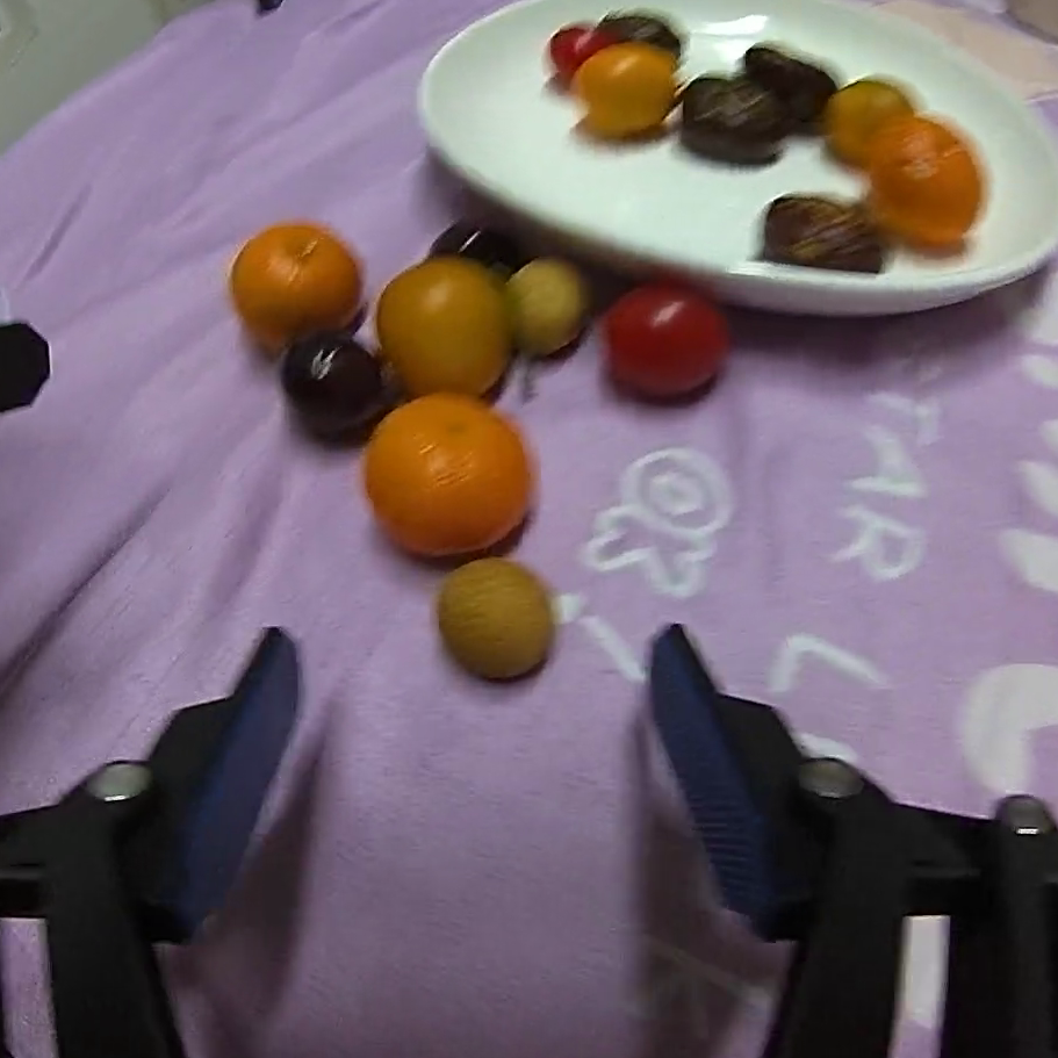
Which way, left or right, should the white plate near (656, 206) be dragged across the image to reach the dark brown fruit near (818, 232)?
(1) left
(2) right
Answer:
2
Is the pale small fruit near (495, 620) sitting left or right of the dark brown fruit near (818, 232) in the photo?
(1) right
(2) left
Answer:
2
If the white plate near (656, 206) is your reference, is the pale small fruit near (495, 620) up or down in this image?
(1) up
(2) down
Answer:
2
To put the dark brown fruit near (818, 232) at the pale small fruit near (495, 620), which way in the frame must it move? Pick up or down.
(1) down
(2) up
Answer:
1
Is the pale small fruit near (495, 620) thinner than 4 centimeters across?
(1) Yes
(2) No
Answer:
1
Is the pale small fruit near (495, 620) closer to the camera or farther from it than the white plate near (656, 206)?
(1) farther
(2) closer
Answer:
2
